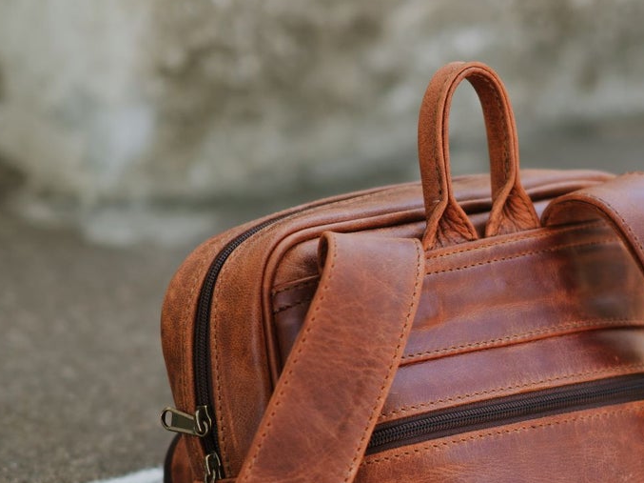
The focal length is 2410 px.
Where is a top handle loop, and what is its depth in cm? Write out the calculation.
Location: (498, 157)
Edges: (460, 63), (476, 237)
Size in pixels = sqrt((476 - 460)**2 + (237 - 63)**2) = 175 px
Actual size ~ 8.7 cm
Depth = focal length * actual size / size in pixels = 2410 * 8.7 / 175 = 119.8 cm
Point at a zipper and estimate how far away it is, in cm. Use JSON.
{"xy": [204, 370], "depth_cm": 117.7}
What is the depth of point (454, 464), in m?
1.16
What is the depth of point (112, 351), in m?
1.49
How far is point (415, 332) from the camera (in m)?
1.17
